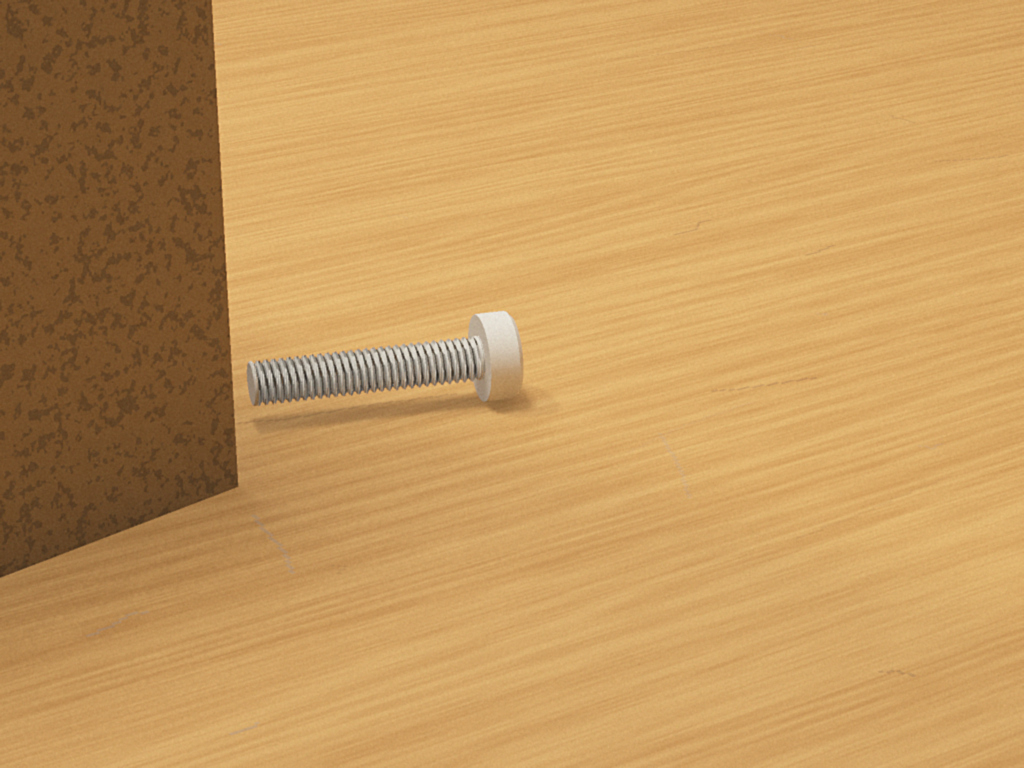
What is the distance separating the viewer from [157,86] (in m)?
0.406

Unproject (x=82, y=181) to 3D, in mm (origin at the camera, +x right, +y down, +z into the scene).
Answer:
(-63, -30, 400)

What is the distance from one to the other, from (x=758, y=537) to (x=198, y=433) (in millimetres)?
89

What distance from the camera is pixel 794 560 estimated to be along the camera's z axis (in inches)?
16.11

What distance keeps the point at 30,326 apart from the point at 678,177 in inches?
8.87

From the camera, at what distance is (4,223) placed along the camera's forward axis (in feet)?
1.286

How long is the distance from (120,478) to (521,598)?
0.222 ft

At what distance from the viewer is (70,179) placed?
0.399 m

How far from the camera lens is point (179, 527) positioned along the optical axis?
424 millimetres

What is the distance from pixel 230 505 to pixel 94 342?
3.8 centimetres

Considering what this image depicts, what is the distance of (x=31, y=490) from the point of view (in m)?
0.408

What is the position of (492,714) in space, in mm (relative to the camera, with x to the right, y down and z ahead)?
(-3, 44, 365)

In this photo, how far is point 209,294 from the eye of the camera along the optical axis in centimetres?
42.4

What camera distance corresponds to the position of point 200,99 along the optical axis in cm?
41.3

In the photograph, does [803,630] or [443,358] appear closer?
[803,630]

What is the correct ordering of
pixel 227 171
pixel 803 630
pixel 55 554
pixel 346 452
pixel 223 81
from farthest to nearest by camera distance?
pixel 223 81 → pixel 227 171 → pixel 346 452 → pixel 55 554 → pixel 803 630

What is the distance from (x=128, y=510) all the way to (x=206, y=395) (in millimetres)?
22

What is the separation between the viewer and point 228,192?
58.9 centimetres

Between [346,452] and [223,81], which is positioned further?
[223,81]

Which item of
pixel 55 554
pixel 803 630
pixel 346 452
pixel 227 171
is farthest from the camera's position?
pixel 227 171

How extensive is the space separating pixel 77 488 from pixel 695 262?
0.550 ft

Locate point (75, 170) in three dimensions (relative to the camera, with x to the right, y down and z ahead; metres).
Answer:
(-0.064, -0.031, 0.399)

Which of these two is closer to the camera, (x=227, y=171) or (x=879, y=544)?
(x=879, y=544)
